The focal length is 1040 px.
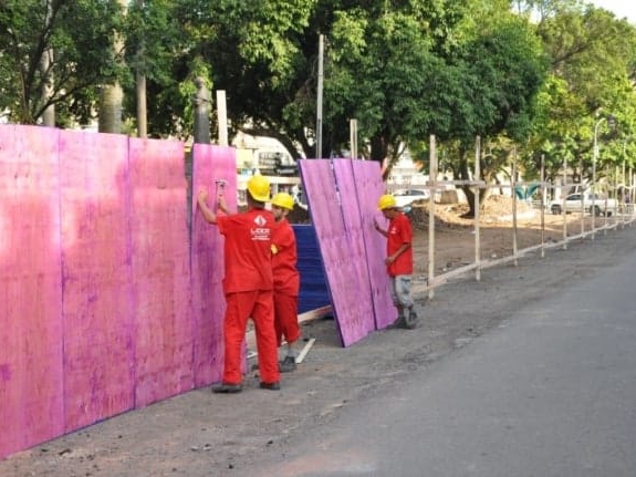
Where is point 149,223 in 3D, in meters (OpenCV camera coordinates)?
(-1.32, -0.12, 8.11)

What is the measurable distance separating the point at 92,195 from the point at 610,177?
5562cm

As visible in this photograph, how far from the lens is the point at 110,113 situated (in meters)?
21.3

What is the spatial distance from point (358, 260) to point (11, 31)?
30.4ft

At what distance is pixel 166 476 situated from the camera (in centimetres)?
617

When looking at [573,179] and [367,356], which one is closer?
[367,356]

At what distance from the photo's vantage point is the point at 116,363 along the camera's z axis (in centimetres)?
763

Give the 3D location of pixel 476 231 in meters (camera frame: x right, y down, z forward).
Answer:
(3.03, -0.13, 19.83)

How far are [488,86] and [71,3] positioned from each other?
562 inches

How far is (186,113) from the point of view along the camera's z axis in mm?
28620

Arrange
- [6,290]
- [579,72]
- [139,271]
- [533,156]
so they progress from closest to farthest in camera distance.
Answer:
[6,290] < [139,271] < [579,72] < [533,156]

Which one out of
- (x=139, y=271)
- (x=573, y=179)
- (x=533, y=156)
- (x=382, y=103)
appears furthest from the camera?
(x=573, y=179)

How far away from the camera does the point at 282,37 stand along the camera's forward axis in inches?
1065

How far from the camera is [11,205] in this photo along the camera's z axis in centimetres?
653

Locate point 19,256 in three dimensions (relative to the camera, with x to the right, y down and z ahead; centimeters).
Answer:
(-190, 11, 657)

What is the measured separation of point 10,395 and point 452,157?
43.5 m

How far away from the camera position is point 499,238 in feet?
116

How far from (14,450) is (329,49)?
70.9ft

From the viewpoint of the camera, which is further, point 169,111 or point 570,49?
point 570,49

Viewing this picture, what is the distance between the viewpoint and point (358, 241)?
12.6 metres

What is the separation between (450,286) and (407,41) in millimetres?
10291

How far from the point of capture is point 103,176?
7471mm

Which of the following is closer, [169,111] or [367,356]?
[367,356]
